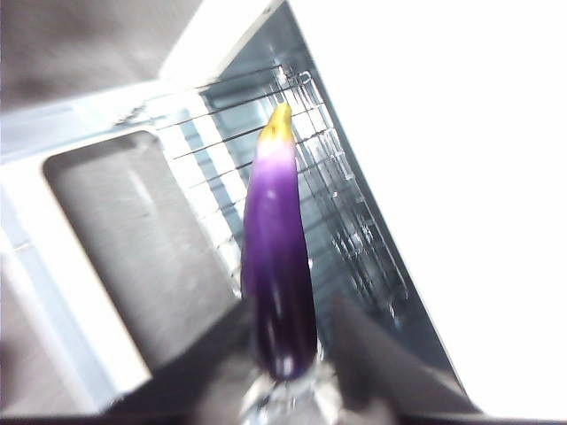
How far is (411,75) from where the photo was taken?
20.3 cm

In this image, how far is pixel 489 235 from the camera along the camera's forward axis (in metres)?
0.205

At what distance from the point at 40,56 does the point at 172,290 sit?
0.691 feet

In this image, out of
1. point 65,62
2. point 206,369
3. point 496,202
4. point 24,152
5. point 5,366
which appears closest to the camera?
point 206,369

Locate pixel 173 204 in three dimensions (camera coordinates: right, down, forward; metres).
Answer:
(-0.102, -0.006, 0.348)

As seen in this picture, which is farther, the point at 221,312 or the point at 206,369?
the point at 221,312

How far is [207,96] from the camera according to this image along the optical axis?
0.354m

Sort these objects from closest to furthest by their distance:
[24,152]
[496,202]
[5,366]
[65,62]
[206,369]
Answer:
[206,369] < [496,202] < [5,366] < [24,152] < [65,62]

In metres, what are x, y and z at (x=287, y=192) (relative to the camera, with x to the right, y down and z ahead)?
(-0.002, -0.012, 0.257)

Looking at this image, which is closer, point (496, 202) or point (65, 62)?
point (496, 202)

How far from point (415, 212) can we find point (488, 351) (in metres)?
0.088

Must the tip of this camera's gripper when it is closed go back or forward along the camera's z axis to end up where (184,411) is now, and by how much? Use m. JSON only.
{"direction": "back", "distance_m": 0.057}

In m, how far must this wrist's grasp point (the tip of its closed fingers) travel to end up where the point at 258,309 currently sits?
0.120

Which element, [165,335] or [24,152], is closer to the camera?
[24,152]

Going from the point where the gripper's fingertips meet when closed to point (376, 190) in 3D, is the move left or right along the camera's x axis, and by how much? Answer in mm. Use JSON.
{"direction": "right", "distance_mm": 48}

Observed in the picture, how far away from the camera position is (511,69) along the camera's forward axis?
174mm

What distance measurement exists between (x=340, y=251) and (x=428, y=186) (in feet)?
0.644

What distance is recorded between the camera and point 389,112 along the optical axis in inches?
8.44

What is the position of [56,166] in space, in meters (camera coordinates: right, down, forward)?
(-0.177, -0.034, 0.303)

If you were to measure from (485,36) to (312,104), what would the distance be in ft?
0.762

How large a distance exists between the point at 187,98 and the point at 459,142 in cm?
23.1

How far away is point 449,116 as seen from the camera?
0.199m

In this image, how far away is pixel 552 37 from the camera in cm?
16.0

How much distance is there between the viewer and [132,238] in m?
0.325

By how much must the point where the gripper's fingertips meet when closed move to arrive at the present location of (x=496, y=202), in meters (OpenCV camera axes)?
(0.100, -0.034, 0.075)

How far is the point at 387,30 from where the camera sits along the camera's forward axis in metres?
0.204

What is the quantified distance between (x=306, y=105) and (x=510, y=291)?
258 mm
